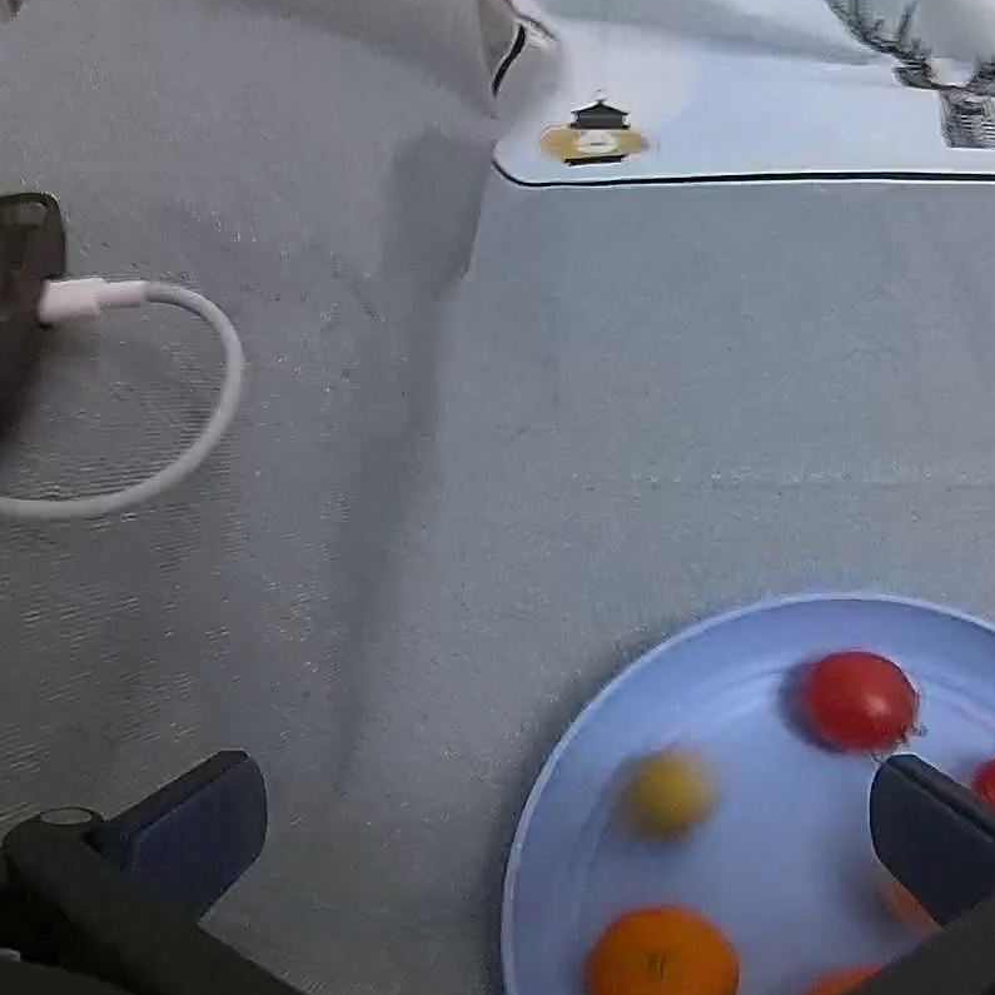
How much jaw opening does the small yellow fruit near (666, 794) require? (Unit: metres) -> 0.027 metres
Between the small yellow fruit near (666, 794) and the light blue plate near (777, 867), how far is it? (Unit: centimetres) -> 4.0 centimetres
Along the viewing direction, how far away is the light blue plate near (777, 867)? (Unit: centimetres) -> 25.2 centimetres
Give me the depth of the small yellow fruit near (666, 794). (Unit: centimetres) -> 25.6 centimetres
